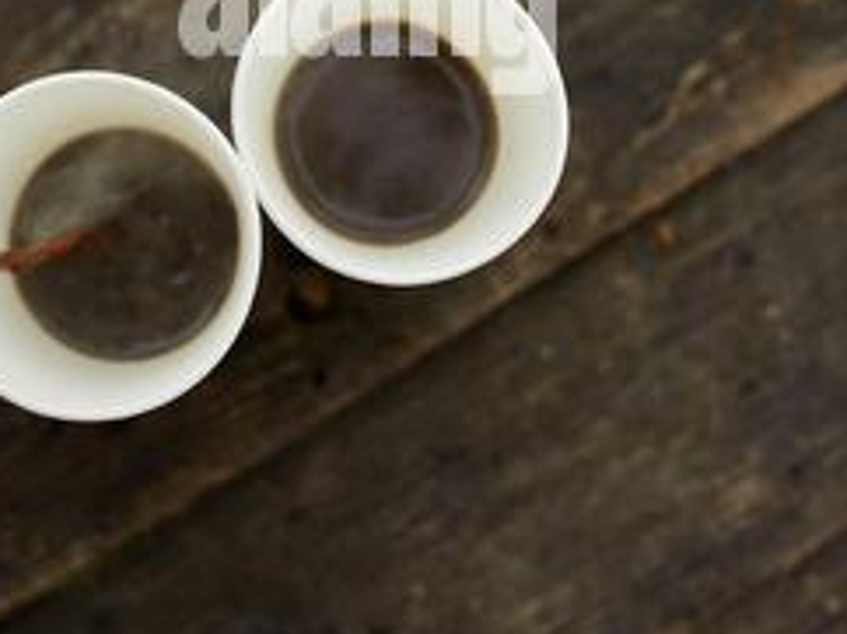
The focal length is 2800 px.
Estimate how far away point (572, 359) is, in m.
0.720
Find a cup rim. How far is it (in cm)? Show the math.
Position in the image: (215, 324)
Edge pixels: (61, 71), (187, 394)
Size in the image = √((187 − 61)² + (394 − 71)²) = 347 px
True size ≈ 7.9 cm
Distance = focal length × true size ÷ size in the image = 2800 × 7.9 ÷ 347 = 63.7 cm
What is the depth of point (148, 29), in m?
0.721
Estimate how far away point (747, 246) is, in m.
0.724
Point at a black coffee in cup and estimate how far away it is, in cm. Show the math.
Position in the image: (127, 243)
Edge pixels: (124, 131), (131, 359)
Size in the image = √((131 − 124)² + (359 − 131)²) = 228 px
True size ≈ 5.7 cm
Distance = focal length × true size ÷ size in the image = 2800 × 5.7 ÷ 228 = 70.0 cm
